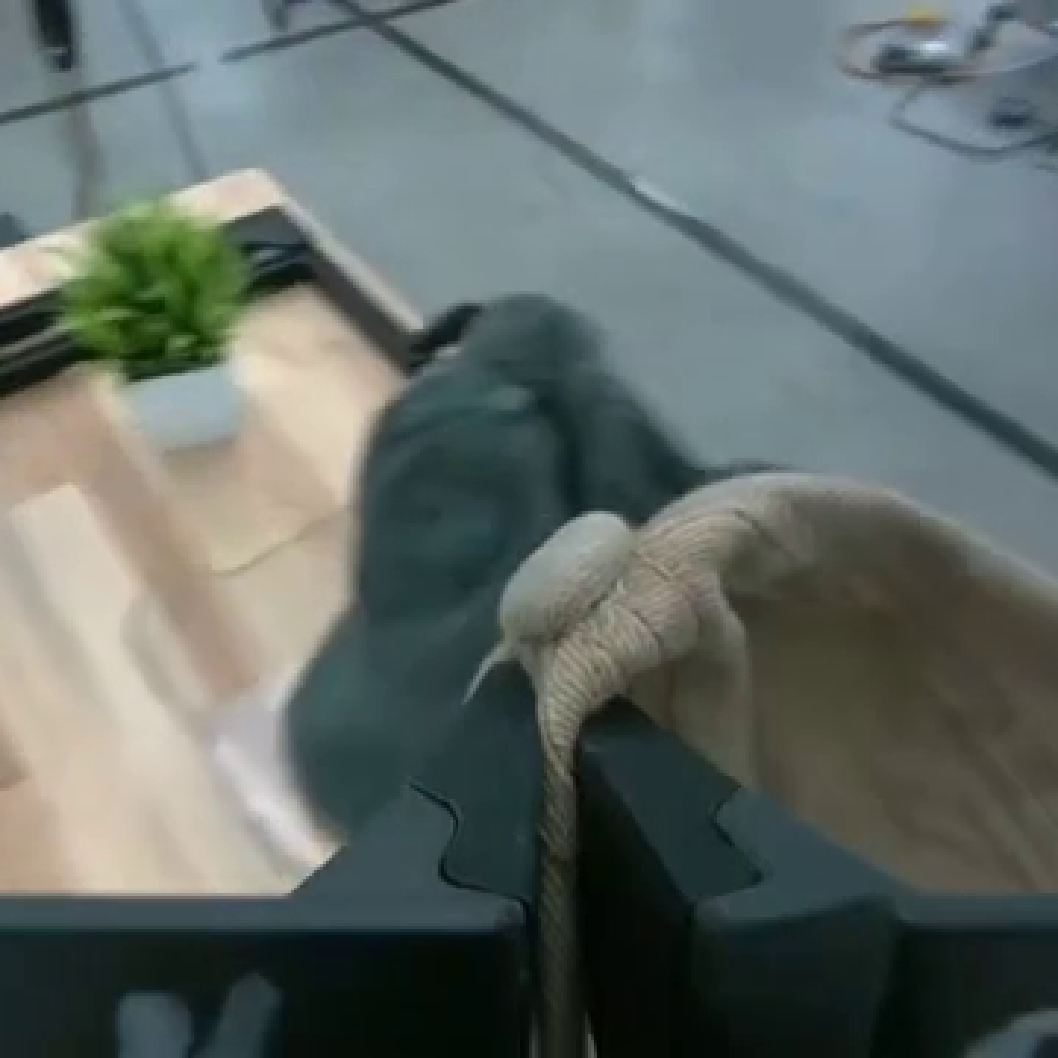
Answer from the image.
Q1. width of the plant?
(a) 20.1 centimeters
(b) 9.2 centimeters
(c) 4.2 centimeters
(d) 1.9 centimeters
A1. (b) 9.2 centimeters

